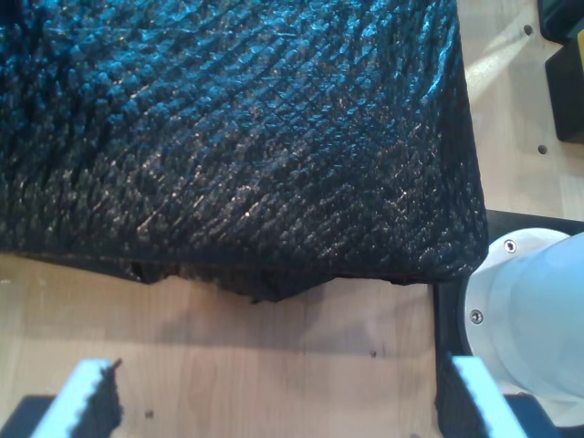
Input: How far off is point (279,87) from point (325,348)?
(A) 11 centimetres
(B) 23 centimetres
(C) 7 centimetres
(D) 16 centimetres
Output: D
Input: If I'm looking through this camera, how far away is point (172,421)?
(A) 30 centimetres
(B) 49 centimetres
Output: A
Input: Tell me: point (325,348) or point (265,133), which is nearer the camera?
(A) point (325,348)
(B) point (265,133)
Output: B
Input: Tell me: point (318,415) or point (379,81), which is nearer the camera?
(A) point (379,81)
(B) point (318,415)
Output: A
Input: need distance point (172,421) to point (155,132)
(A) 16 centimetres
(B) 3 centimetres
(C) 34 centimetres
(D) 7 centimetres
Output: A
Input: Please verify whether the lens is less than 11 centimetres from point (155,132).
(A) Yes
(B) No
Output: B
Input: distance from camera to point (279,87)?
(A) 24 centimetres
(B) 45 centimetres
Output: A
